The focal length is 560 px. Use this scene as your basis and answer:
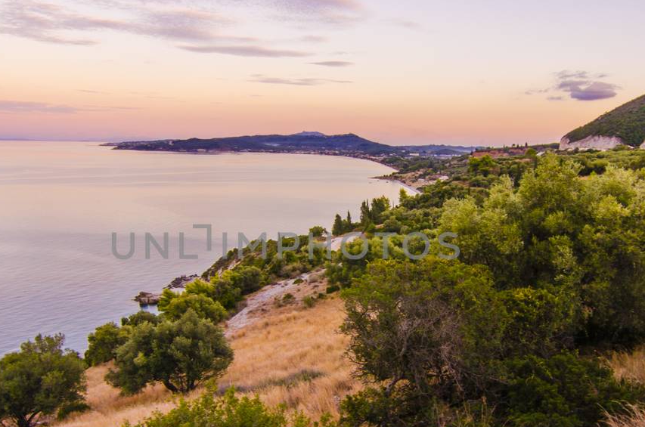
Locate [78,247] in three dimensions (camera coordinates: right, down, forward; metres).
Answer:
(-30.50, 4.35, 67.62)

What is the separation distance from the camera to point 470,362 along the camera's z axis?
21.8 ft

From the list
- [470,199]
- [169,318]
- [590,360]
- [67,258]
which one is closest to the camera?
[590,360]

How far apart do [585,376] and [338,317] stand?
19.2 meters

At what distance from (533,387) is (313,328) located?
60.8 ft

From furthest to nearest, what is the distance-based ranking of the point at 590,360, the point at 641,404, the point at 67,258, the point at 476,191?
the point at 67,258 → the point at 476,191 → the point at 590,360 → the point at 641,404

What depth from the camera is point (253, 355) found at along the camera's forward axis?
2179 centimetres

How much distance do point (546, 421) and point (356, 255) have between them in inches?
1204

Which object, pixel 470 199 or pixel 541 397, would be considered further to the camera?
pixel 470 199

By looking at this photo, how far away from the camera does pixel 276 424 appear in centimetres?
430

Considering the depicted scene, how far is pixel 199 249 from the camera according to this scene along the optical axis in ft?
232

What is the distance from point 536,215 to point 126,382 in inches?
610

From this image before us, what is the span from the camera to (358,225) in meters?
62.5

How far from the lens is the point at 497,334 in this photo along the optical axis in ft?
22.8

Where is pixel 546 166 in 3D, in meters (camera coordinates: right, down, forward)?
(3.89, -0.79, 10.22)

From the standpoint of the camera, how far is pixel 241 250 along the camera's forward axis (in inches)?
2411

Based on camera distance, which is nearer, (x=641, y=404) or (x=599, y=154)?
(x=641, y=404)

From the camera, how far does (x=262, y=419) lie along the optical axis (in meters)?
4.26

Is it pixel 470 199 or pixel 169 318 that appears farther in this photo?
pixel 169 318

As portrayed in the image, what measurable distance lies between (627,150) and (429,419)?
74.8 metres

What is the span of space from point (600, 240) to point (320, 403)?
513cm

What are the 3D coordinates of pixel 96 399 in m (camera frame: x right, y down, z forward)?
(-9.12, 7.51, 21.60)

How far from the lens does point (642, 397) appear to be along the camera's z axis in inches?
233
